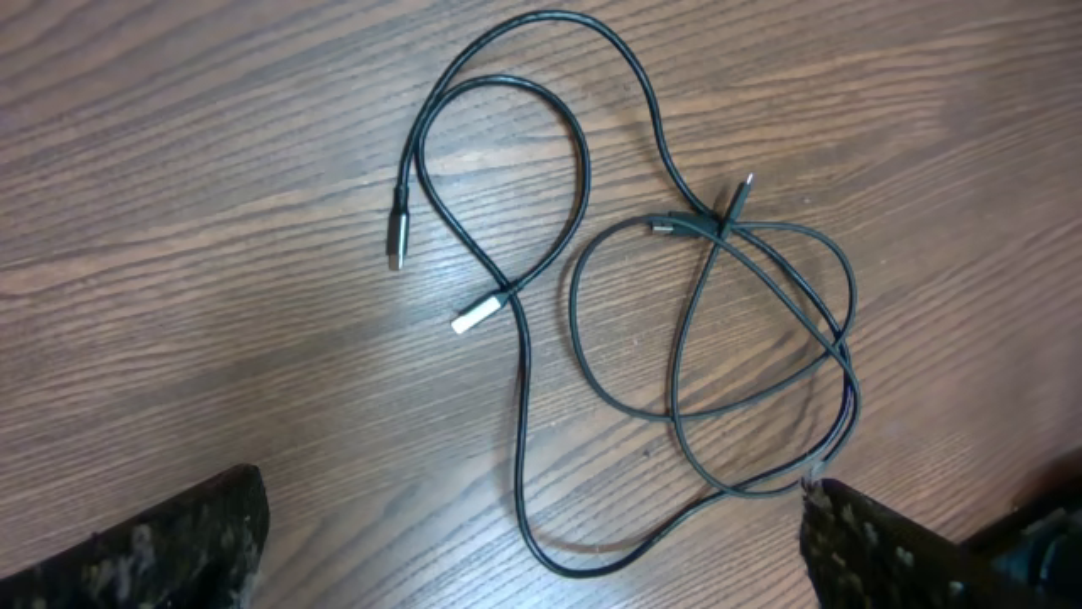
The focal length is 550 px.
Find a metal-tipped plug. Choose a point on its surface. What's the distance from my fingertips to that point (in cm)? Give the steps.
Where the fingertips would meet: pixel (537, 499), depth ≈ 9.5 cm
Metal-tipped plug: pixel (491, 303), depth ≈ 29.8 cm
Ahead = object depth - fingertip depth = 29.8 - 9.5 = 20.3 cm
Right of the fingertips ≈ -2.7 cm
Down from the fingertips ≈ -3.5 cm
Straight-line distance = √(ahead² + right² + down²) = √(20.3² + (-2.7)² + (-3.5)²) = 20.8 cm
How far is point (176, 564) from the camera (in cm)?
7.2
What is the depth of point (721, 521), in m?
0.354
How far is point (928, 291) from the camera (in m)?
0.393
